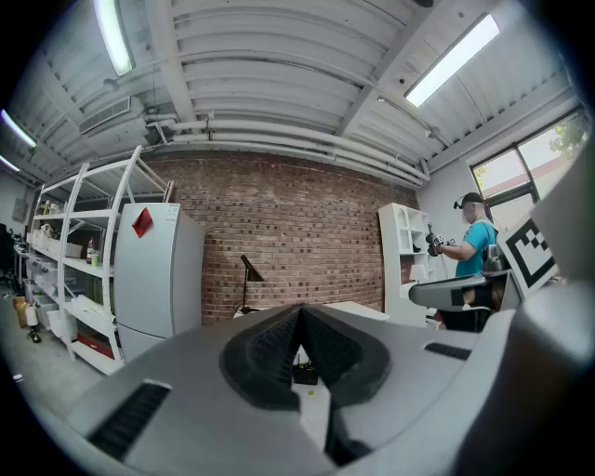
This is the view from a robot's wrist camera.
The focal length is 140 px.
Estimate how far from the lens the surface at [318, 342] is.
a. 0.08 metres
b. 0.06 metres
Answer: a
The black lamp at [249, 271] closer than the surface at [180, 244]?
a. Yes
b. No
Answer: b
camera-to-surface at [309, 262] minus camera-to-surface at [232, 264]?
a. 0.35 metres
b. 0.20 metres
c. 0.61 metres
Answer: b
So how far away from us is the surface at [404, 124] in this picture?
a. 1.26 metres
b. 0.33 metres
c. 0.81 metres
d. 0.51 metres
Answer: a
Check whether the distance from the camera to the surface at [224, 204] is below 0.8 metres.
a. Yes
b. No
Answer: b
